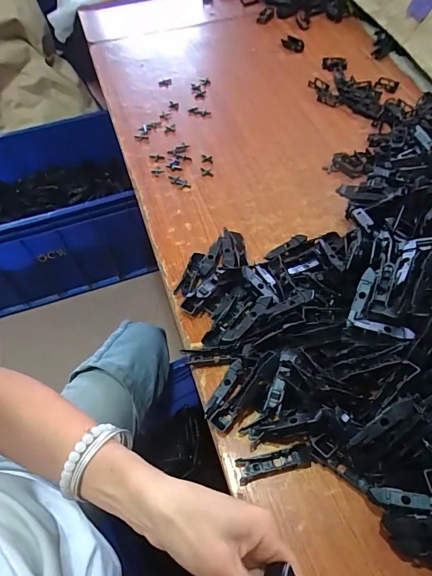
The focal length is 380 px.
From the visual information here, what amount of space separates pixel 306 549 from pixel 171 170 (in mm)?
523

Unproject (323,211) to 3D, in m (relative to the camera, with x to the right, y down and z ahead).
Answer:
(0.151, -0.100, 0.542)

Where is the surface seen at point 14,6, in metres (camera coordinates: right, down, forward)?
(-0.539, -0.742, 1.177)

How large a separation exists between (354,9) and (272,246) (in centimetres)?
63.9

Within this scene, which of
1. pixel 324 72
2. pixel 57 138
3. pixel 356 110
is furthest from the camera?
pixel 57 138

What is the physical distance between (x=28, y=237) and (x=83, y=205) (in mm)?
163

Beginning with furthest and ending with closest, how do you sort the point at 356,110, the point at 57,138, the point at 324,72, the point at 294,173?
the point at 57,138 → the point at 324,72 → the point at 356,110 → the point at 294,173

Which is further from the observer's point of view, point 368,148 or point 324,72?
point 324,72

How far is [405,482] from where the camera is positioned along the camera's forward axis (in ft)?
0.979

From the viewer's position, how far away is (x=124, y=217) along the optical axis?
42.26 inches

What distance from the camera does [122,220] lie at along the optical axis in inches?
42.52

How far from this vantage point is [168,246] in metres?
0.515

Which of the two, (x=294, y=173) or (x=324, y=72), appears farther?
(x=324, y=72)

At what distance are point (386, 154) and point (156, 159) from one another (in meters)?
0.346

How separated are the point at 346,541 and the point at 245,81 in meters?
0.748

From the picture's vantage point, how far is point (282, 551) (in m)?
0.220

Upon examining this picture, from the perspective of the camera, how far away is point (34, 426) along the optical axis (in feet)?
0.984

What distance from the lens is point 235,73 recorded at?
0.775m

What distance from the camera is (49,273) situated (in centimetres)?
113.0

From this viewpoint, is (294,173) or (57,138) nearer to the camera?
(294,173)

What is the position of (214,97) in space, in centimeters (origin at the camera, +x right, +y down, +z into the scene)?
(0.0, -32.6, 72.4)

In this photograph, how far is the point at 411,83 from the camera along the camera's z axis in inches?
27.52

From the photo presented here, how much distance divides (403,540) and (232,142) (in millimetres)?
584
